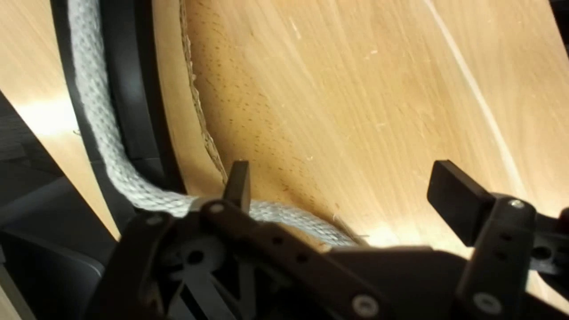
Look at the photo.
I want to know how far the point at 225,255 is from the camera. (Unit: mm) Answer in a sentence.
The distance between the lens and the point at 225,255 is 117 mm.
What's the depth of the board @ 129,80 in this frame (mm)? Answer in a sentence.
The camera is separated from the board @ 129,80 by 223 mm.
how about the point at 518,46, is it farther than 100 mm from the camera
(Y/N)
Y
So how far away from us is the point at 334,175 in this picture (mm)? Answer in a sentence.
The distance between the lens and the point at 334,175 is 291 mm.
Guess how far the point at 260,94 is from the lens. (Unit: mm) Answer in a sentence.
From where the picture was taken, the point at 260,94 is about 279 mm away.
Any idea how far the board @ 129,80 is from the point at 334,175 (mm)? Answer in a sentence.
The real-world distance between the board @ 129,80 and the point at 334,175 is approximately 179 mm.
